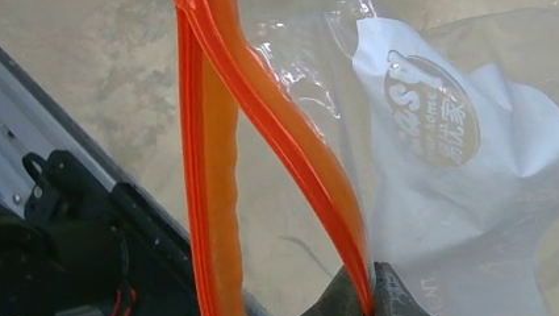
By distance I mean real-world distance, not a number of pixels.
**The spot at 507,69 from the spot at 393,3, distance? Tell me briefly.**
Best guess: 0.084 m.

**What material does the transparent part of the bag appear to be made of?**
It appears to be made of thin, flexible plastic.

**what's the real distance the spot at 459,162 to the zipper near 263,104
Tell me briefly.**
Roughly 0.160 m.

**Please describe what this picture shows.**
The picture shows an open, clear plastic zip bag with an orange closure and a white printed area, held above a pale surface with dark mechanical equipment at the left.

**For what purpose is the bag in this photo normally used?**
Storing items.

